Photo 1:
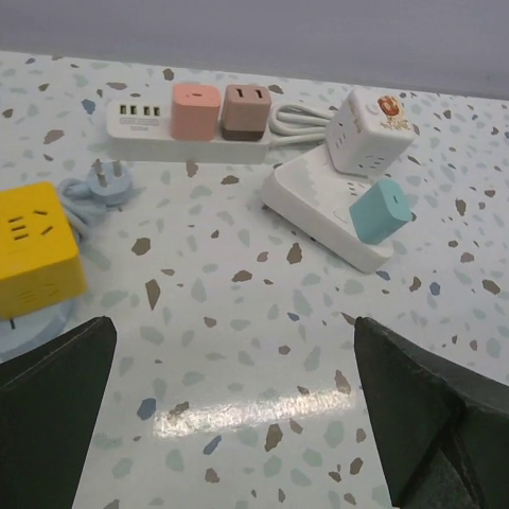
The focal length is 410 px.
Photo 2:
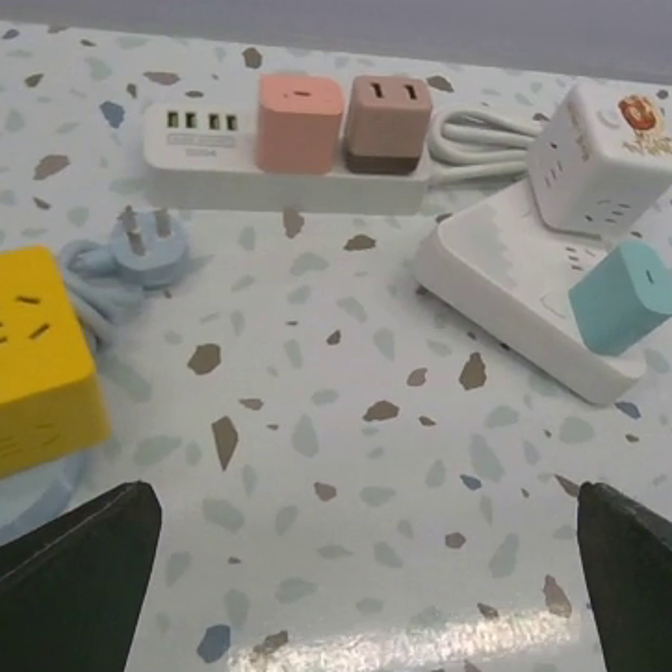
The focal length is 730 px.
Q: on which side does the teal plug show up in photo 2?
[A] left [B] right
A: B
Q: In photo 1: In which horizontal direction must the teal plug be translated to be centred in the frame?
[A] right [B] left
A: B
